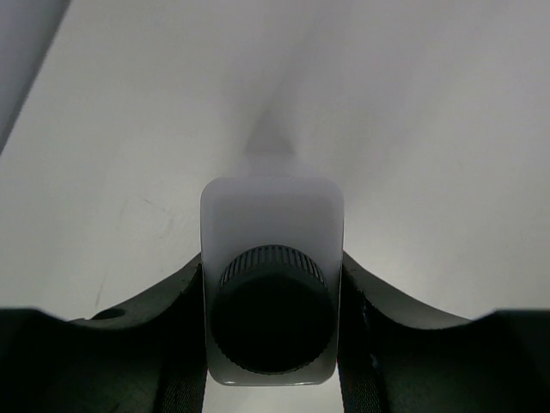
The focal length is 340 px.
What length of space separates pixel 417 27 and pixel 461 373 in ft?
0.790

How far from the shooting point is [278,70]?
0.234 m

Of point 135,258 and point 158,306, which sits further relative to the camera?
point 135,258

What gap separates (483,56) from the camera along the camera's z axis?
0.227 meters

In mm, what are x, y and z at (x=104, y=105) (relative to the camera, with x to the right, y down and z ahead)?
(-127, -76, 244)

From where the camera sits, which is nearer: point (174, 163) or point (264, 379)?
point (264, 379)

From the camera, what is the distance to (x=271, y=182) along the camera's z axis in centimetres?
10.9

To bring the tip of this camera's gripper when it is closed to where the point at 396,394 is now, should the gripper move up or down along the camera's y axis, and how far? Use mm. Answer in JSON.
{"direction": "down", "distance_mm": 20}

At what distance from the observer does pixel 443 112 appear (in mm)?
236

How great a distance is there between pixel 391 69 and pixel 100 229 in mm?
250

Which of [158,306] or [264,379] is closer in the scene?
[158,306]

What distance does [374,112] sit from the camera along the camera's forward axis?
23.7cm

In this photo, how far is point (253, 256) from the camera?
0.321ft

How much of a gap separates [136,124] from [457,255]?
0.262 m

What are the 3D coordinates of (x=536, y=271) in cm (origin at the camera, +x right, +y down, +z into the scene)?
(20.0, 4.8, 25.7)

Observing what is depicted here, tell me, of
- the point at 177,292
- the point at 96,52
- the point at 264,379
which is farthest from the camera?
the point at 96,52

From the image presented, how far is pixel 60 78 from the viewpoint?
0.791 feet

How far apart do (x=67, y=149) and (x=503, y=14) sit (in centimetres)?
32.2

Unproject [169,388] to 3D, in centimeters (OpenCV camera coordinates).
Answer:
(-2.5, 4.1, 7.6)

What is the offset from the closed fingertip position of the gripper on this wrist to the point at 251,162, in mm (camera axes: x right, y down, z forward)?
(-18, -53, 100)

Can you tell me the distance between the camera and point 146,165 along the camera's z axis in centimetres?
25.2

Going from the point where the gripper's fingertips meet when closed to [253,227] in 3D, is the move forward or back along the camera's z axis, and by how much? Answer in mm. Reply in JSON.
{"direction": "back", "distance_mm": 43}

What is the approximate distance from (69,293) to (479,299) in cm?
33.6

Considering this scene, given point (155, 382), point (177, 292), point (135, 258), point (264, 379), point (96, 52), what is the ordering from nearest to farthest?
point (155, 382), point (177, 292), point (264, 379), point (96, 52), point (135, 258)

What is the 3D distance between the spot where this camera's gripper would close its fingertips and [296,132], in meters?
0.120

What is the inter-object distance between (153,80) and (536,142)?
277mm

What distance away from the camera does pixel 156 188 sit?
10.08 inches
